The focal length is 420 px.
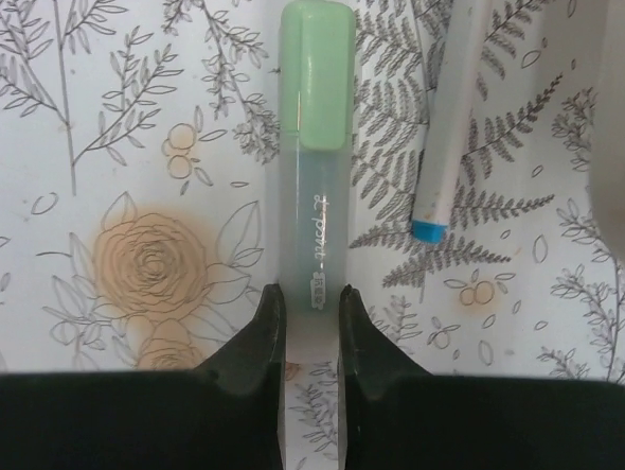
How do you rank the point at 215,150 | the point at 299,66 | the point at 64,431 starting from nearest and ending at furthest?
the point at 64,431, the point at 299,66, the point at 215,150

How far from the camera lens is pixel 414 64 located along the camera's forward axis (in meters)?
0.146

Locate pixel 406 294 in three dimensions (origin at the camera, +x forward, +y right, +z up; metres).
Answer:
(0.157, 0.036, -0.023)

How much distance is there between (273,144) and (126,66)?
56 millimetres

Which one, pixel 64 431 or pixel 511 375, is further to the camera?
pixel 511 375

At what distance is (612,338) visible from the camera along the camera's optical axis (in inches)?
6.37

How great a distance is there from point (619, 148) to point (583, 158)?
0.093 m

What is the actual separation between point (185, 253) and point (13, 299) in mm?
66

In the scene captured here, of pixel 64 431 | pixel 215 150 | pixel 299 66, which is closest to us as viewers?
pixel 64 431

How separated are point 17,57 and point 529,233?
19.1 cm

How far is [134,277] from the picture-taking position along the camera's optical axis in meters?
0.153

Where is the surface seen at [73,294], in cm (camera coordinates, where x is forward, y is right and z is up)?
(15.3, -8.8, -2.2)

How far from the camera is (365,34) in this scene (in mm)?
144

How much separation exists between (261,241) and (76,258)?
67 mm

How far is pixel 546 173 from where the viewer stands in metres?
0.153

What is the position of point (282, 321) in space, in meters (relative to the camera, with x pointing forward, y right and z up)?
(0.107, -0.008, -0.022)

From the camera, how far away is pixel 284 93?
0.437 ft

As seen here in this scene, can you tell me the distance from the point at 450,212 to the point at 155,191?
105mm

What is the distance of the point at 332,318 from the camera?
143mm

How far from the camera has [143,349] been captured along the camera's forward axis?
0.156 m

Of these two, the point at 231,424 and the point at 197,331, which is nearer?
the point at 231,424

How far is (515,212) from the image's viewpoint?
15.4cm

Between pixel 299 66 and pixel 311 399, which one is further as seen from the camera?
pixel 311 399
